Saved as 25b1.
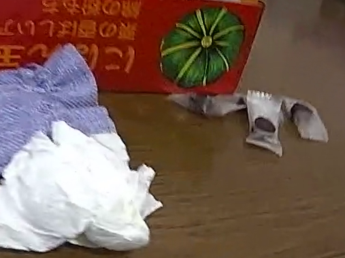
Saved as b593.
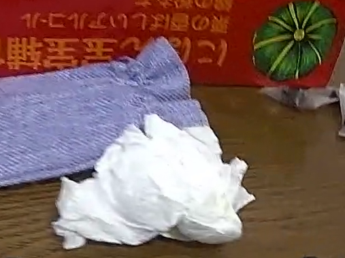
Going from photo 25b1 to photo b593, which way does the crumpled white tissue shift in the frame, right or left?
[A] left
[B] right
[B] right
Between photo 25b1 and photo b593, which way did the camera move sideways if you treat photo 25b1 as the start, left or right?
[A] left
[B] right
[A] left
